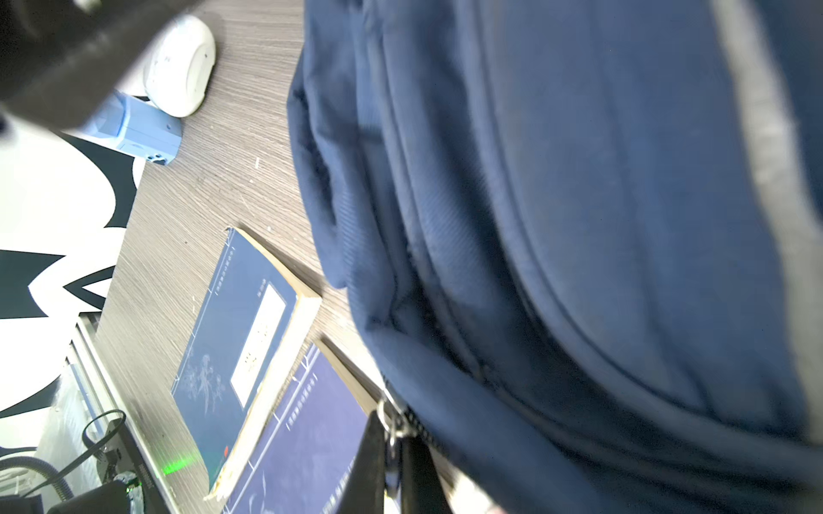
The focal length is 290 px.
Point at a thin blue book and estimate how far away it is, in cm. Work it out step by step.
Pixel: (258, 311)
Edges: (204, 461), (276, 259)
Size in pixels = sqrt((276 - 204)^2 + (461 - 259)^2) = 214 px
True size: about 18.8 cm
Distance from the camera = focal length * true size / size in pixels = 290 * 18.8 / 214 = 25.5 cm
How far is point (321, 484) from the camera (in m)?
0.20
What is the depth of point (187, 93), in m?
0.32
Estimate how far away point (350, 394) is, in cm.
19.5
